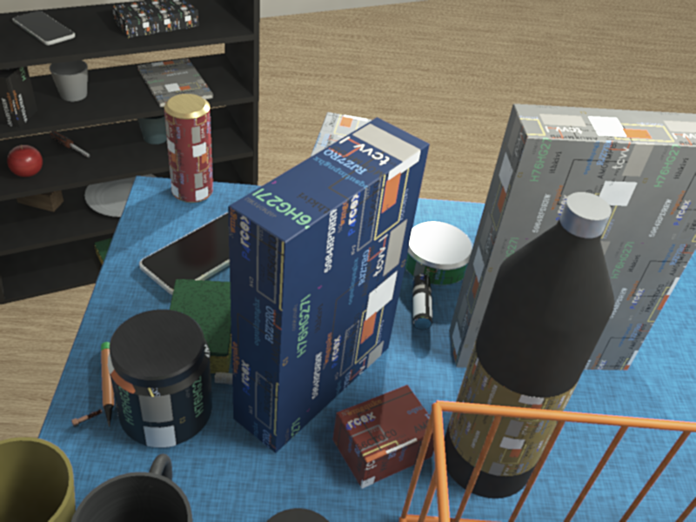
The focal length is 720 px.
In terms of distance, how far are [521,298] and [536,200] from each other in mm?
138

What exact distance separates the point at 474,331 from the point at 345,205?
0.26 m

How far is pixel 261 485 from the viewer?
65.4cm

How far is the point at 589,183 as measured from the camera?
2.013 ft

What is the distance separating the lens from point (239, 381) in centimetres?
65.3

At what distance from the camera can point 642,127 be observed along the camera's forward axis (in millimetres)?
607

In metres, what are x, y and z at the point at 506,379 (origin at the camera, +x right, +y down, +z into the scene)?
(0.123, 0.092, 0.560)

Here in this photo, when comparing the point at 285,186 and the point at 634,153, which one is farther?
the point at 634,153

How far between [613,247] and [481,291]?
0.418ft

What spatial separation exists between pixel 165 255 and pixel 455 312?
0.34 metres

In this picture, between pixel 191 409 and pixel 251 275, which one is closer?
pixel 251 275

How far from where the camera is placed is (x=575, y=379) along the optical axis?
56.2cm

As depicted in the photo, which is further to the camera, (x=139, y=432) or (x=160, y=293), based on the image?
(x=160, y=293)

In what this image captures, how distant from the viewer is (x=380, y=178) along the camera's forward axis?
56.7cm

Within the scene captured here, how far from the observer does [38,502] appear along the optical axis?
58.8 centimetres

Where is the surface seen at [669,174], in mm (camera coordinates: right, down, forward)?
(272, -73, 612)

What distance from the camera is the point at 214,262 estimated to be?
850 mm

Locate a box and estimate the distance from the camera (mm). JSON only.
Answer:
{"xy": [382, 435], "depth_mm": 652}

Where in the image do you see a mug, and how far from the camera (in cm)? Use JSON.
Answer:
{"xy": [137, 498], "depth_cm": 56.8}

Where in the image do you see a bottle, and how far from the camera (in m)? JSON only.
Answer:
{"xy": [532, 347], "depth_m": 0.527}
